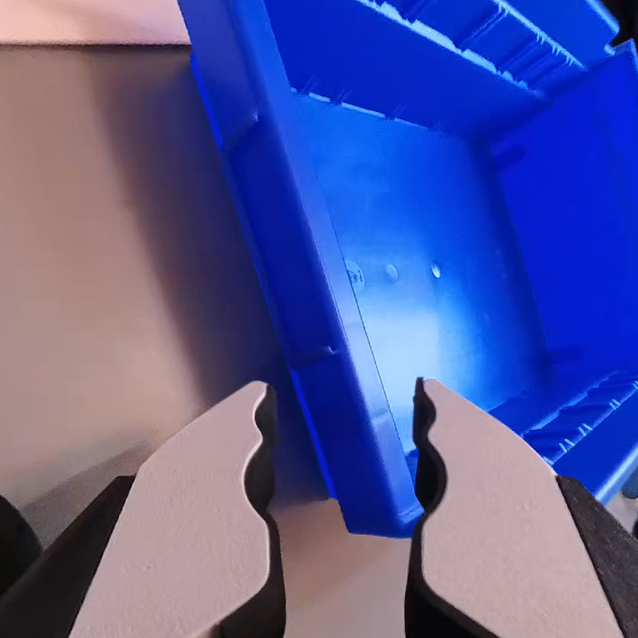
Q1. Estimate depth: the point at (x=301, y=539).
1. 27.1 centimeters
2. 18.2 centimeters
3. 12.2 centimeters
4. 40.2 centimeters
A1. 2. 18.2 centimeters

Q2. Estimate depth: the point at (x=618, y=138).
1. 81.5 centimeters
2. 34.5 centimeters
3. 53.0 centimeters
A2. 2. 34.5 centimeters

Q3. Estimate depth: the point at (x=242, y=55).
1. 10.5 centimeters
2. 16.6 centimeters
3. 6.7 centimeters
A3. 2. 16.6 centimeters

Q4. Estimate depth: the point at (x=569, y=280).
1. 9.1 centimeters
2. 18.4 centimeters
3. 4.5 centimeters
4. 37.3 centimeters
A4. 4. 37.3 centimeters

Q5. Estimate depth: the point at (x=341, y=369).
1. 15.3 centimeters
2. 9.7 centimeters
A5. 1. 15.3 centimeters

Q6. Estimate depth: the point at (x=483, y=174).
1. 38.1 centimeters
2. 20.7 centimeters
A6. 1. 38.1 centimeters

